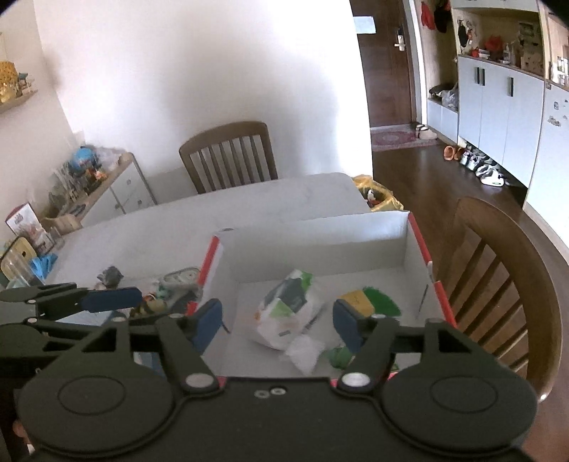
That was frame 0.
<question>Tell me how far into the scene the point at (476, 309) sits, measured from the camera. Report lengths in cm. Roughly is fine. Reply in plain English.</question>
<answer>Maybe 86 cm.</answer>
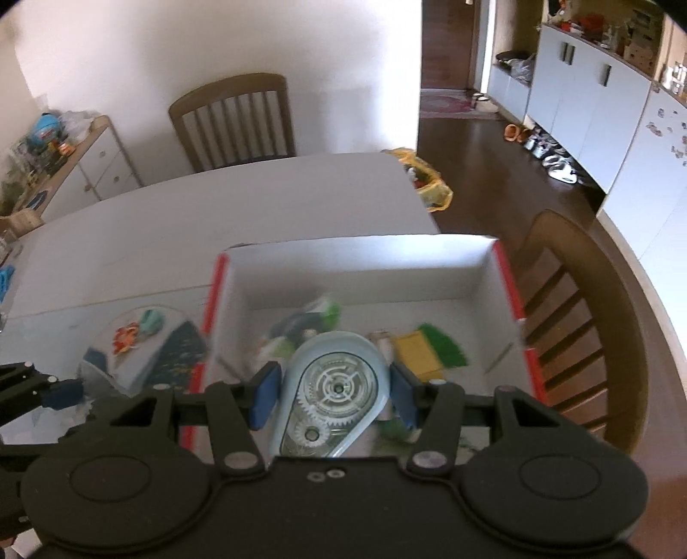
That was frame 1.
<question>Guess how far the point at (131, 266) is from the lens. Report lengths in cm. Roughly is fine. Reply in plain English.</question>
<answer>I'd estimate 43 cm.</answer>
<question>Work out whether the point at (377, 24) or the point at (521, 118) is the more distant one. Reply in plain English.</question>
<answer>It's the point at (521, 118).</answer>
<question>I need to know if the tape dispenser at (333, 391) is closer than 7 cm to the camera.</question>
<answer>Nope.</answer>
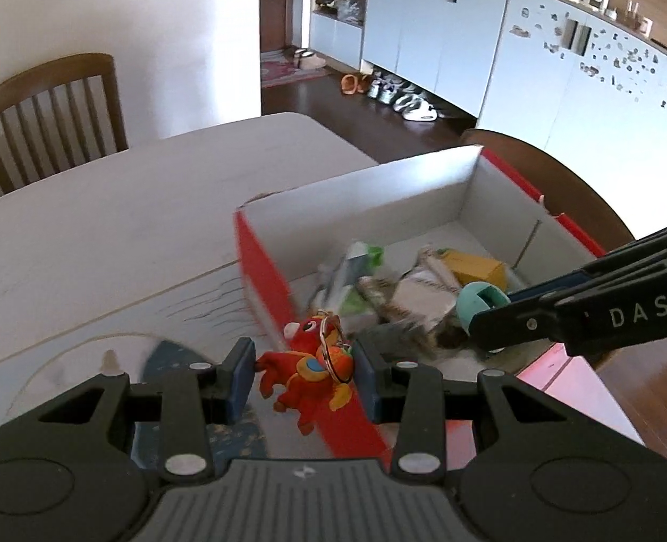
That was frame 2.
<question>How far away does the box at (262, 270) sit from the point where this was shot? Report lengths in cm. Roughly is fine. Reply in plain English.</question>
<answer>Looks like 27 cm.</answer>
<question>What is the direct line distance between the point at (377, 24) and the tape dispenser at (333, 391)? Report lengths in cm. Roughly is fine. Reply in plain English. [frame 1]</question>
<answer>approx 112 cm</answer>
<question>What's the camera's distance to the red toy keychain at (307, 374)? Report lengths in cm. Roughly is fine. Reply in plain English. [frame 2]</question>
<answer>Somewhere near 13 cm.</answer>
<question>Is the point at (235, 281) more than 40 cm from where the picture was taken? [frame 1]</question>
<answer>Nope.</answer>
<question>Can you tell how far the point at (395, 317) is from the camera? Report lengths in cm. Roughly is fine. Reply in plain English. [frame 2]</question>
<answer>The camera is 31 cm from the point at (395, 317).</answer>
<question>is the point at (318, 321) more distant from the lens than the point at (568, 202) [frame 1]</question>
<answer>Nope.</answer>
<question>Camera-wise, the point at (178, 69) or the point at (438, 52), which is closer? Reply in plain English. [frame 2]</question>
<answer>Closer: the point at (178, 69)</answer>
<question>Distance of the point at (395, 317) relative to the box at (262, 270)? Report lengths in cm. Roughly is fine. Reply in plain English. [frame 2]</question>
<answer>~11 cm</answer>
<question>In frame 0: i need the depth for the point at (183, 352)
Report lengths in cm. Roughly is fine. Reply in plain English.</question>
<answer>Around 7 cm.</answer>
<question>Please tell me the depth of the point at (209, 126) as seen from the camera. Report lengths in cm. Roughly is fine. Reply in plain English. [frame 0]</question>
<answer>110 cm.</answer>
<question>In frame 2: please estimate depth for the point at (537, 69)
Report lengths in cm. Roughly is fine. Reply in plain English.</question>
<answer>Somewhere near 141 cm.</answer>
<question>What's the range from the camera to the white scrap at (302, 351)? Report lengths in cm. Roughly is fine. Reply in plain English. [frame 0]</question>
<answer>Roughly 29 cm.</answer>
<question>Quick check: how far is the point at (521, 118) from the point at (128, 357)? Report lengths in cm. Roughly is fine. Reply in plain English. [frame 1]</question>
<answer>I'd say 247 cm.</answer>
